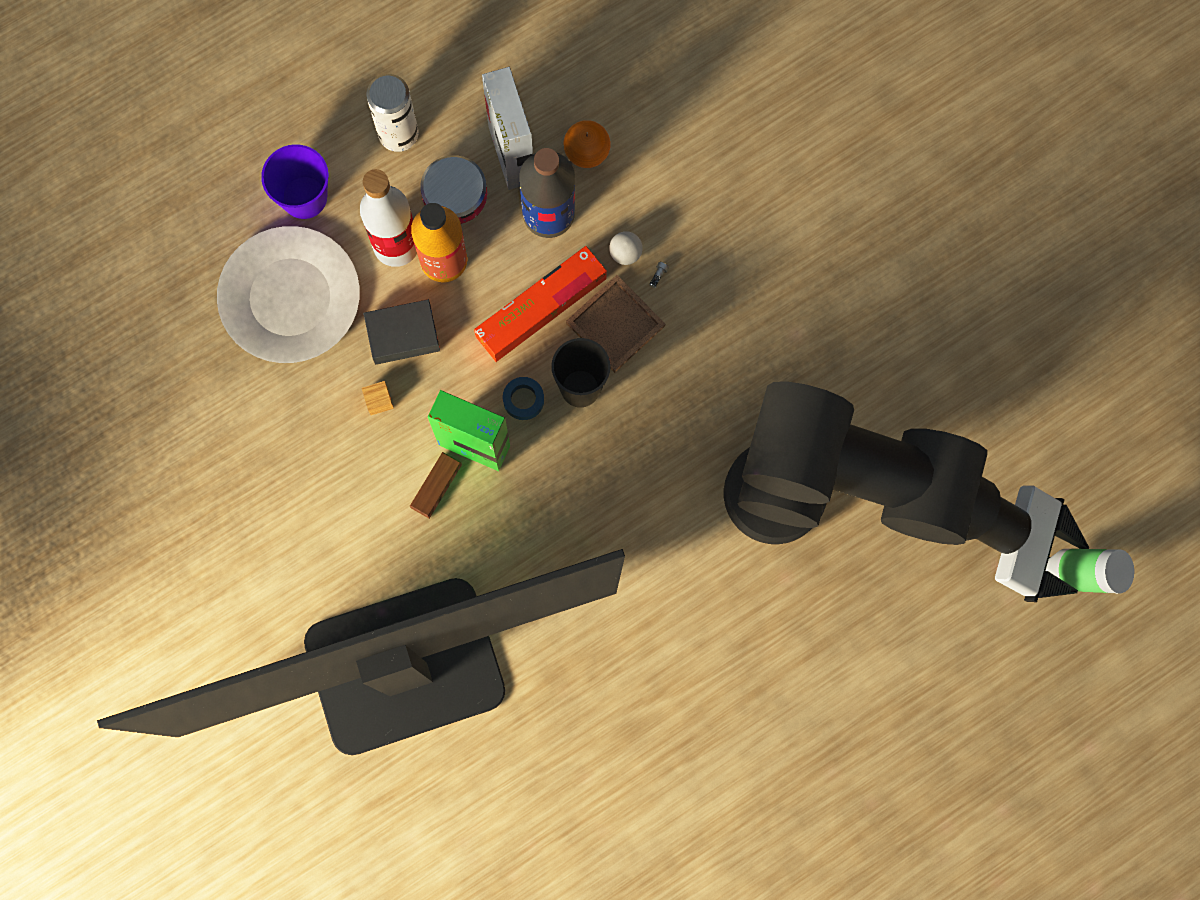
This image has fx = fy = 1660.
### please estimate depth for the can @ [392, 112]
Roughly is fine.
2.1m.

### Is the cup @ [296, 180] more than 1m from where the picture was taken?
Yes.

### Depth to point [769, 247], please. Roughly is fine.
2.2m.

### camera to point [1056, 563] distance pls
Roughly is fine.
2.0m.

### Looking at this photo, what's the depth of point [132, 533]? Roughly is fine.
2.1m.

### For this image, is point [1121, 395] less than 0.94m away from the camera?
No.

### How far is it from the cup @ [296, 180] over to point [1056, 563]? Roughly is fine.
1.1m.

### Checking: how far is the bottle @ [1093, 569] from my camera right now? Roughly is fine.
2.0m.

